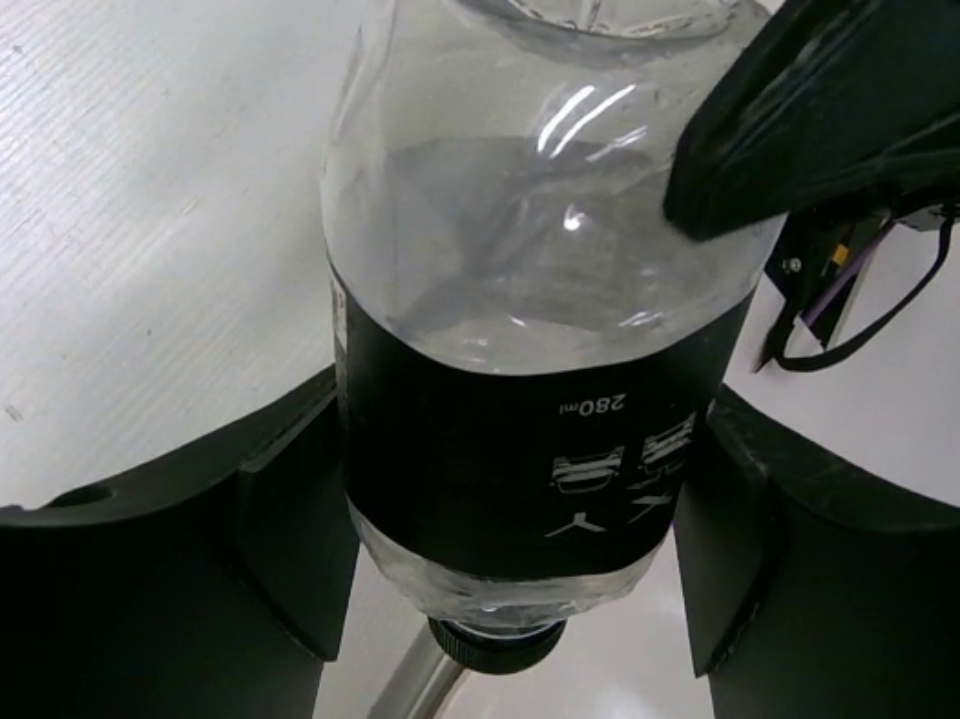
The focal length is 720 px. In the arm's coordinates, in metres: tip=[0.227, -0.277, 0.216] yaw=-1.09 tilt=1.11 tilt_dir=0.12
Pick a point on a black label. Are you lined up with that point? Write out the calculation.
Black label: pixel (473, 455)
Where the gripper would land, going straight down: (274, 366)
Error right in the image ≈ -0.034 m, after correcting for the viewing angle (in raw pixels, the point is right of the landing spot)
Error up in the image ≈ -0.011 m
Image right, in the arm's axes = (cos(yaw), sin(yaw)) = (cos(-1.09), sin(-1.09)) = (0.462, -0.887)
Image up, in the arm's axes = (-sin(yaw), cos(yaw)) = (0.887, 0.462)
Move = error right × image right + error up × image up = -0.034 × (0.462, -0.887) + (-0.011) × (0.887, 0.462) = (-0.025, 0.025) m
Target = tip + move = (0.227, -0.277) + (-0.025, 0.025) = (0.202, -0.252) m
Distance to move = √((-0.025)² + 0.025²) = 0.035 m
Lined up (within 0.02 m)? 0.035 ≥ 0.02, so no
